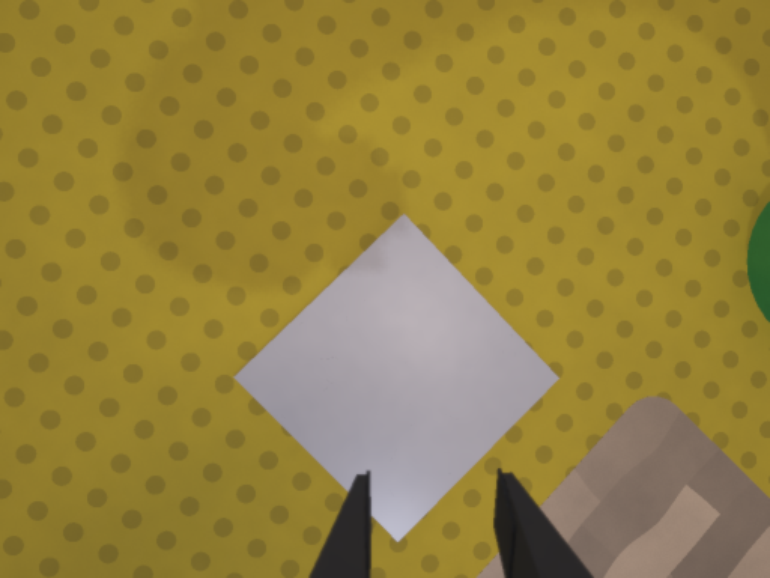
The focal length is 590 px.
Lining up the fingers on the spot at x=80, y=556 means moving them 5.8 inches to the left and 4.7 inches down.
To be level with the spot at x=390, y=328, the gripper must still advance 5.7 inches.
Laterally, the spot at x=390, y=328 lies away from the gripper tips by 0.3 inches to the left.
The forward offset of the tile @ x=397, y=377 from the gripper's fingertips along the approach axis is 5.3 inches.
